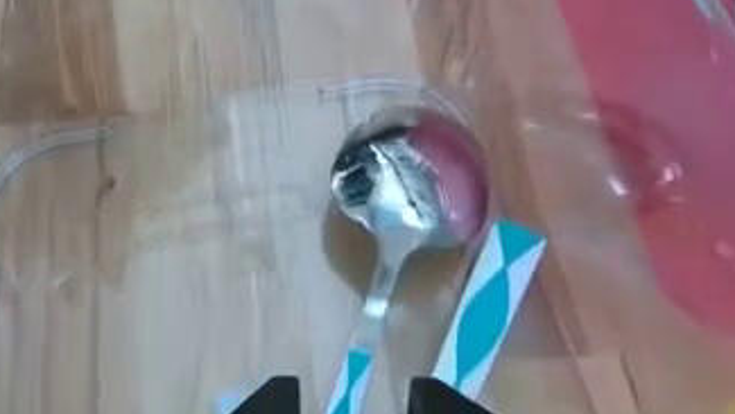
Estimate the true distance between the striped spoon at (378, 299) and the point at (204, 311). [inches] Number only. 1.8
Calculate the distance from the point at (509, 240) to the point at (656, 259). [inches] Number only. 1.9
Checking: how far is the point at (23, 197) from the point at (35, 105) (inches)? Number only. 1.3
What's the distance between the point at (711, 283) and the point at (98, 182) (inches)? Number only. 6.9
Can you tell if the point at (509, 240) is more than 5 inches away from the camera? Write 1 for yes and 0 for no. 1
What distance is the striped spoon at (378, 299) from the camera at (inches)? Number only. 7.7
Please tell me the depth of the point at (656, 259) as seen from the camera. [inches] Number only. 8.5
